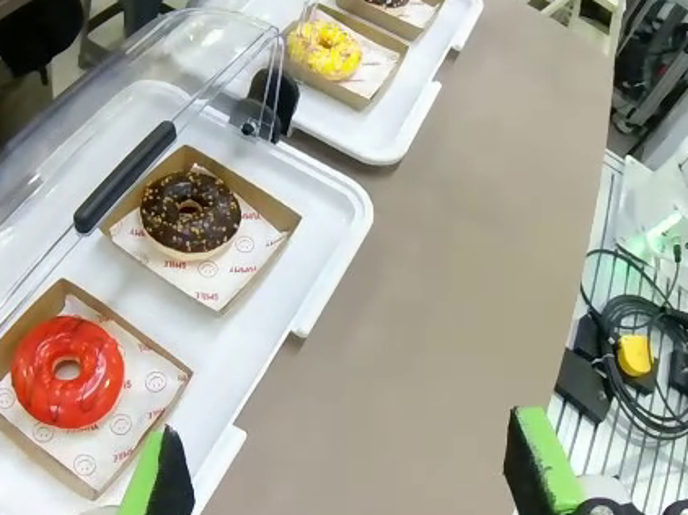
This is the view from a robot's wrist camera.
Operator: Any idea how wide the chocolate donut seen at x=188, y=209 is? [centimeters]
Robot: about 9.1 cm
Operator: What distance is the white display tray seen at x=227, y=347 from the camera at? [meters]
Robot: about 0.502 m
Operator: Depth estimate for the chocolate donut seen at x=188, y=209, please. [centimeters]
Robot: about 55.9 cm
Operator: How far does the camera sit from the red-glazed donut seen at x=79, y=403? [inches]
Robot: about 16.6 in
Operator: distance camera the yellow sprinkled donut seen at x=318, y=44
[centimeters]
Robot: about 69.3 cm
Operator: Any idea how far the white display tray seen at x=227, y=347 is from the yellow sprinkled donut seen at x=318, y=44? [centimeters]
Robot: about 39.8 cm
